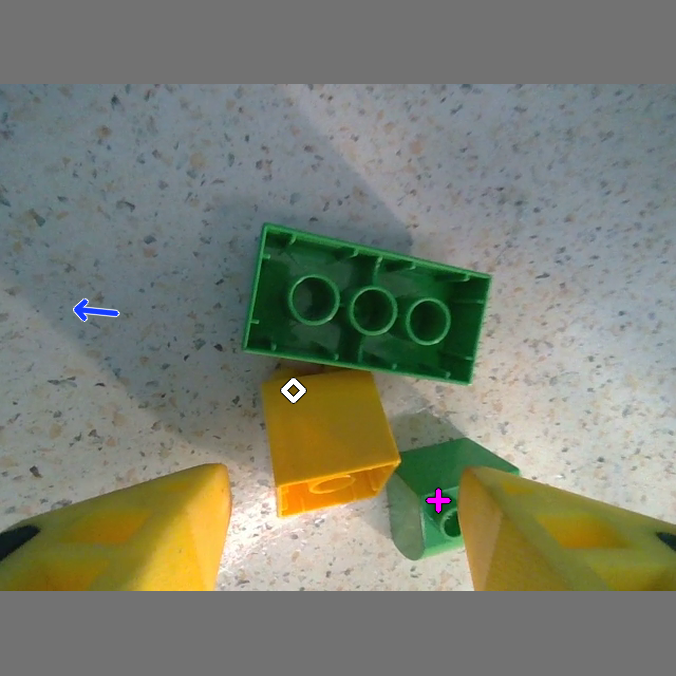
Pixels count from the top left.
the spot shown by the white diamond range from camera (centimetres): 11.3
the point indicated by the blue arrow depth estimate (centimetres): 11.1
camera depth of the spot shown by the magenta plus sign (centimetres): 11.1
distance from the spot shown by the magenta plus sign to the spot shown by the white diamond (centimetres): 4.9
